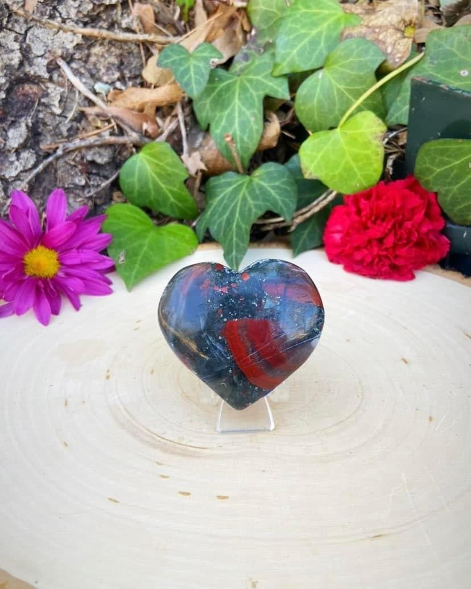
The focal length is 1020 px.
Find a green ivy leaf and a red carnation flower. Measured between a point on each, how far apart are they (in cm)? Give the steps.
Green ivy leaf: pixel (239, 104), depth ≈ 54.1 cm
Red carnation flower: pixel (387, 231), depth ≈ 51.3 cm
Difference in the image plane ≈ 10.2 cm
Depth difference = 54.1 - 51.3 = 2.8 cm
Distance = √(difference in the image plane² + depth difference²) = √(10.2² + 2.8²) = 10.6 cm
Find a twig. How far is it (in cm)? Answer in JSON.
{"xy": [96, 31], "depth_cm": 54.2}
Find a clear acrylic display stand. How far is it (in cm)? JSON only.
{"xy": [246, 416], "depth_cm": 42.8}
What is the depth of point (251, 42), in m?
0.56
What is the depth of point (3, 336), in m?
0.48
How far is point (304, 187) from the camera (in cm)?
55.6
